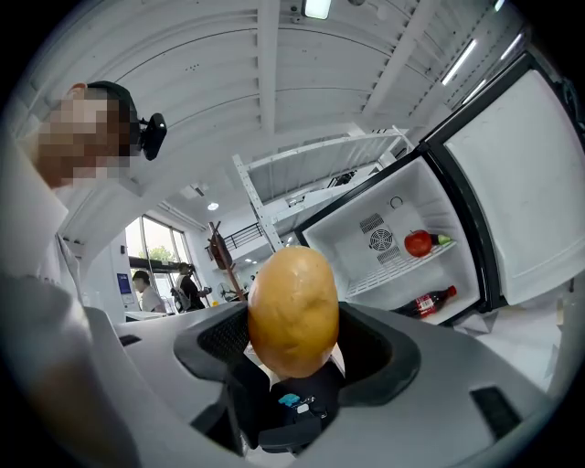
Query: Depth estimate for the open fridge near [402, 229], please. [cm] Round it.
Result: approximately 43 cm
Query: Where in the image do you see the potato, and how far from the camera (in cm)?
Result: [292, 312], 8 cm
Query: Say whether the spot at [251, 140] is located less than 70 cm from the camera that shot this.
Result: no
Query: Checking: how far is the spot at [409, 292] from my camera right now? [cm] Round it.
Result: approximately 32 cm
